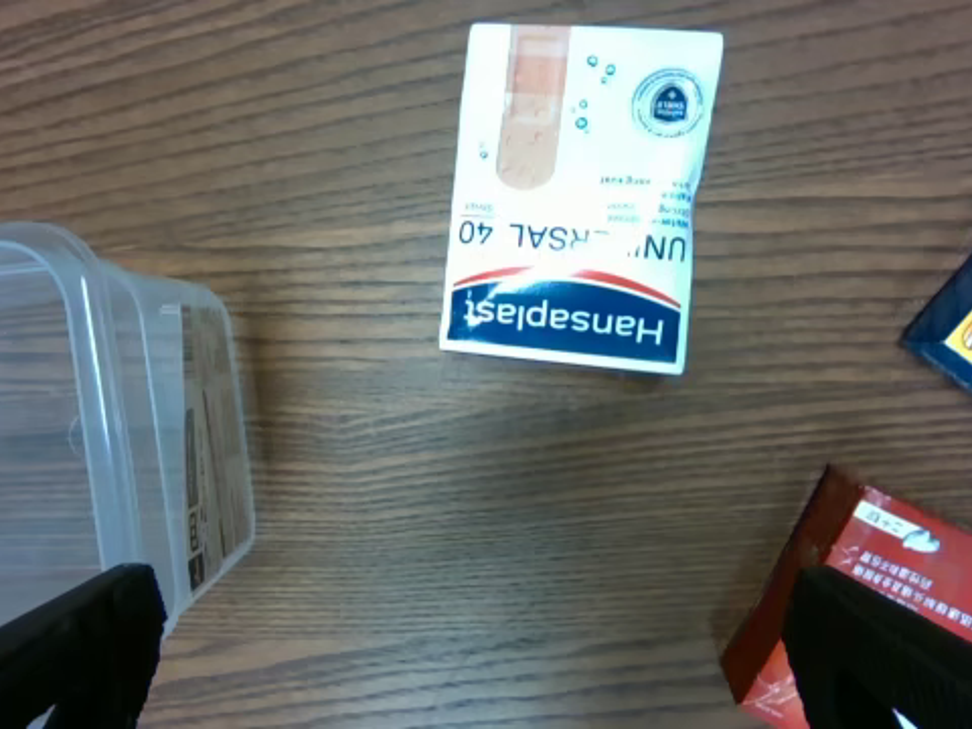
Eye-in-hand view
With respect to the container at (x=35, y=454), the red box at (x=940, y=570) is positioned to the right in the frame.
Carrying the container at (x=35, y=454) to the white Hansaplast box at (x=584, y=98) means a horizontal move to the right in the frame.
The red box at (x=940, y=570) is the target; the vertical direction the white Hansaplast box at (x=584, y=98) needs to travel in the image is down.
